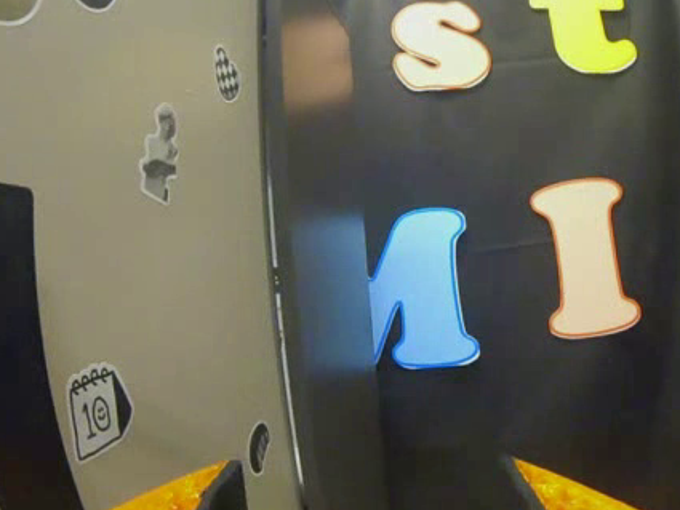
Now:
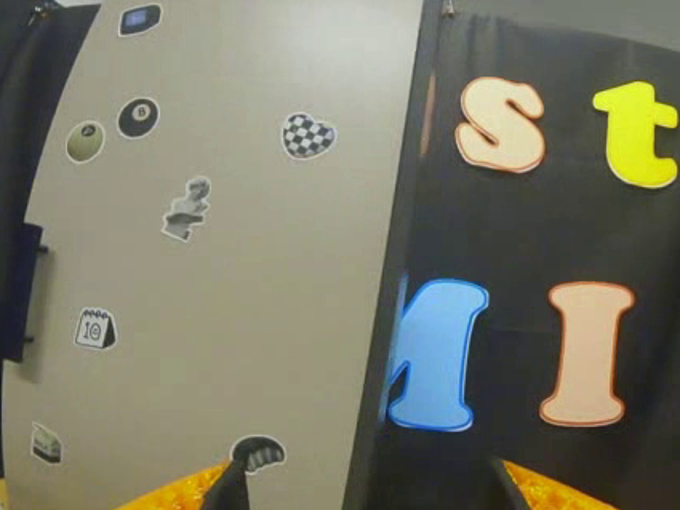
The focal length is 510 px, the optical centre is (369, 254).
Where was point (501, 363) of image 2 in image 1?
[496, 284]
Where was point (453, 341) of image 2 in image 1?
[440, 271]
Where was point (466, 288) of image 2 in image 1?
[440, 214]
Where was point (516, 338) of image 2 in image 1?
[505, 255]
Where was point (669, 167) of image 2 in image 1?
[626, 48]
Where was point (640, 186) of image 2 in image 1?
[600, 73]
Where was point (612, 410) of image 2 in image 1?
[627, 312]
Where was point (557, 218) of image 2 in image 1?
[520, 124]
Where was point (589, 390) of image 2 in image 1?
[598, 296]
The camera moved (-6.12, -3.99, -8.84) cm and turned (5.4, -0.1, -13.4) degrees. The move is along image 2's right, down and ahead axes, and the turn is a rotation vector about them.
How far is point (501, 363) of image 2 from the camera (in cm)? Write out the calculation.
Same point in image 1: (496, 284)
Lens distortion: too large to triangulate
Estimated depth ≈ 84.4 cm
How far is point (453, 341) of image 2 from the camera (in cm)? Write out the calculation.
Same point in image 1: (440, 271)
Lens distortion: too large to triangulate
Estimated depth ≈ 85.4 cm
